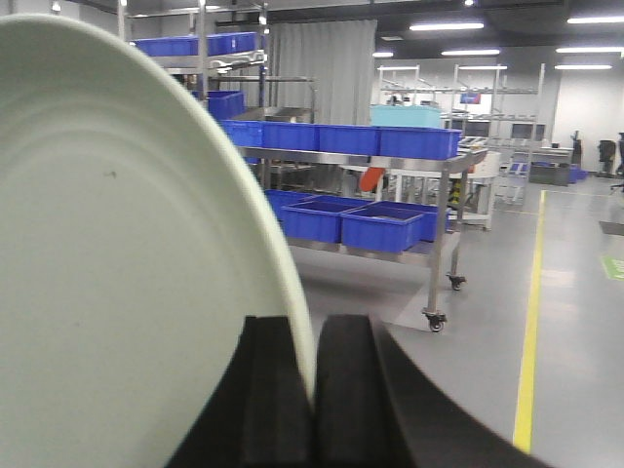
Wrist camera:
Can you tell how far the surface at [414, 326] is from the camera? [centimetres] about 231.2 cm
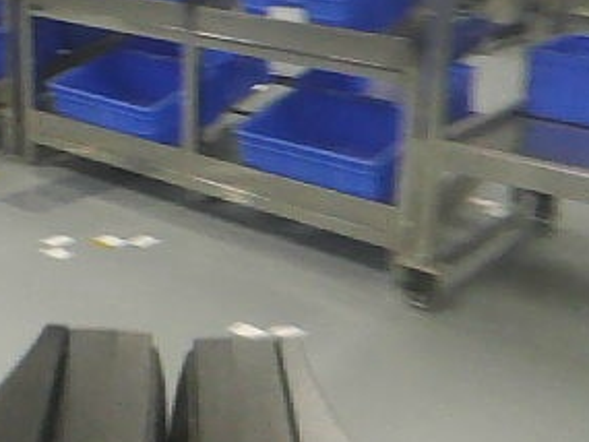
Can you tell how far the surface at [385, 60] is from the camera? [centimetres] about 187.8 cm
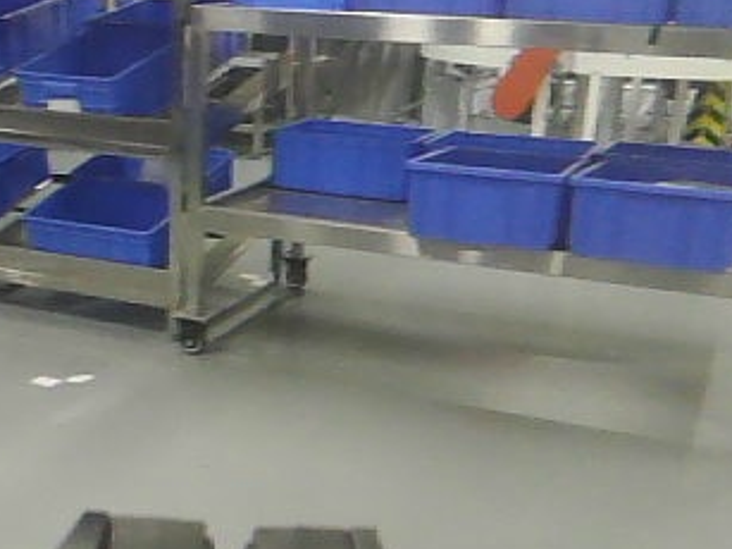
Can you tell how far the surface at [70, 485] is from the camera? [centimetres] about 217.0 cm
